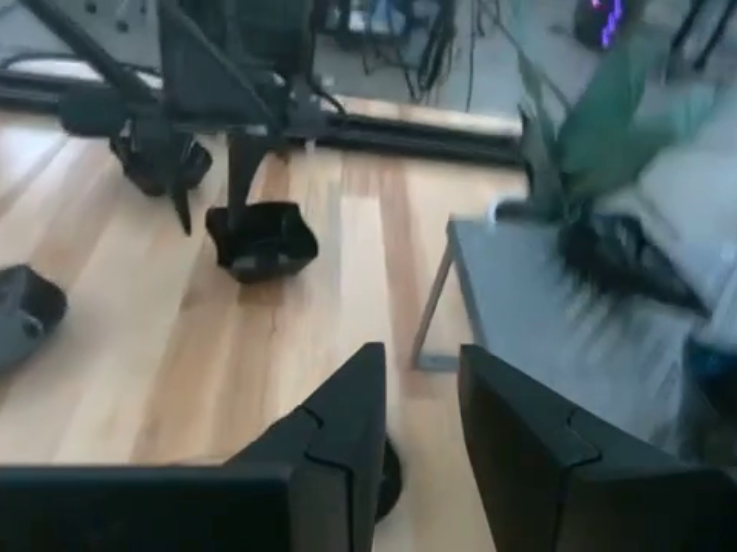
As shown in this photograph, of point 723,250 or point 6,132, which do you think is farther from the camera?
point 6,132

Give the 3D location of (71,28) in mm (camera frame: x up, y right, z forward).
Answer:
(267, -319, 539)

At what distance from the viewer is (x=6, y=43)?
2.005 ft

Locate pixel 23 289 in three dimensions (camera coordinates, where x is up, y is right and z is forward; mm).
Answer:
(-9, -250, 362)

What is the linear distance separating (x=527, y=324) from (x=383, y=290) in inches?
8.67

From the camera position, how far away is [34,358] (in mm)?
349

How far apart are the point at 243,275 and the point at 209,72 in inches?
6.53

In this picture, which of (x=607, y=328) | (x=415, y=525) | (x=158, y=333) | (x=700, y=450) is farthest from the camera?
(x=158, y=333)

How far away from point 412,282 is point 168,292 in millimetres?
216

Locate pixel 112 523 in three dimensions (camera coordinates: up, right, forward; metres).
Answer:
(-0.018, -0.019, 0.036)

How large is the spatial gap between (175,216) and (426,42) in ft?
8.63

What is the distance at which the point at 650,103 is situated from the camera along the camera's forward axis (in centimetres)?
33.2

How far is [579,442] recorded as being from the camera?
0.206 ft

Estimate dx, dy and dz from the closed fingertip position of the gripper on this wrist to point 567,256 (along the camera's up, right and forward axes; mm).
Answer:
(31, 103, 178)

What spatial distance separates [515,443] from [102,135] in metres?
0.36

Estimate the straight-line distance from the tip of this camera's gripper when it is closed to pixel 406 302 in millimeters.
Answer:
343

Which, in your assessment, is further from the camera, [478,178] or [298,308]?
[478,178]

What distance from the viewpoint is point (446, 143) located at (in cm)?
69.2

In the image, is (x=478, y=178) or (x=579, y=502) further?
(x=478, y=178)

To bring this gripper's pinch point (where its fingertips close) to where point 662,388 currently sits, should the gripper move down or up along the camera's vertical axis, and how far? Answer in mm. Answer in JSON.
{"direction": "down", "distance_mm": 34}

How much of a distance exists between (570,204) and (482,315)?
166mm

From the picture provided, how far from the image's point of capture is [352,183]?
23.35 inches

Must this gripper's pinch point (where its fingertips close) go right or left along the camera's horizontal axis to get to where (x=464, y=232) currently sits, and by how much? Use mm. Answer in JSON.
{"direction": "right", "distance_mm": 46}

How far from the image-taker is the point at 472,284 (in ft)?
0.87

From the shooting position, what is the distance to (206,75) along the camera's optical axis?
325mm

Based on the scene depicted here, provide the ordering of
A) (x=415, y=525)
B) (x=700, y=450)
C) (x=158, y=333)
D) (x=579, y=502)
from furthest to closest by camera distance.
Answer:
(x=158, y=333) > (x=415, y=525) > (x=700, y=450) > (x=579, y=502)

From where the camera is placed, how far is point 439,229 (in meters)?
0.55
